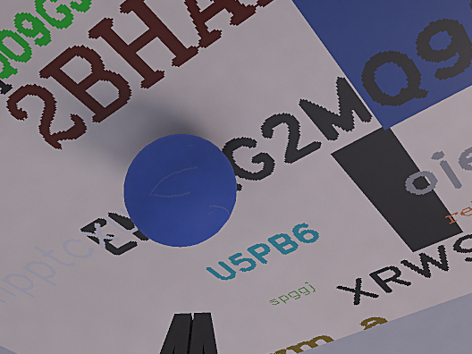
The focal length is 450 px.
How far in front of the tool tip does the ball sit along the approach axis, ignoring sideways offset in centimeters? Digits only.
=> 3.8
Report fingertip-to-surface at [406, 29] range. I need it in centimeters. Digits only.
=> 10.8
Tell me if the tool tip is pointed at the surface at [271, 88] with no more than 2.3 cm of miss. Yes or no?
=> no
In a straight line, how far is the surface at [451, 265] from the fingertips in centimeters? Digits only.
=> 15.4
